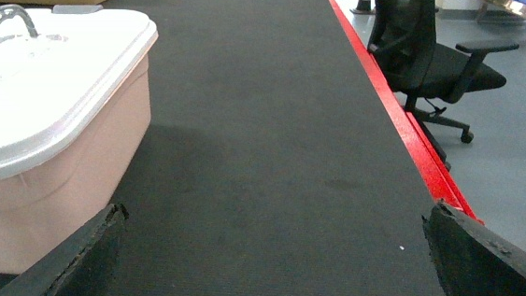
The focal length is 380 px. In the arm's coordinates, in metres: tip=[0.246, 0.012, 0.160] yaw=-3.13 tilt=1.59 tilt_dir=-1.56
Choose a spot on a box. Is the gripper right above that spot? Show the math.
Box: at (28, 168)
Spot straight below the gripper: below the picture
Gap right in the picture ≈ -0.148 m
Gap up in the picture ≈ 0.121 m
Picture right, in the arm's axes = (cos(yaw), sin(yaw)) = (cos(-3.13), sin(-3.13)) = (-1.000, -0.012)
Picture up, in the arm's axes = (-sin(yaw), cos(yaw)) = (0.012, -1.000)
Move = gap right × picture right + gap up × picture up = -0.148 × (-1.000, -0.012) + 0.121 × (0.012, -1.000) = (0.149, -0.119) m
Goal = tip + move = (0.246, 0.012) + (0.149, -0.119) = (0.395, -0.107) m
Length of the move = √(0.149² + (-0.119)²) = 0.191 m
Lined up (within 0.02 m)? 0.191 ≥ 0.02, so no
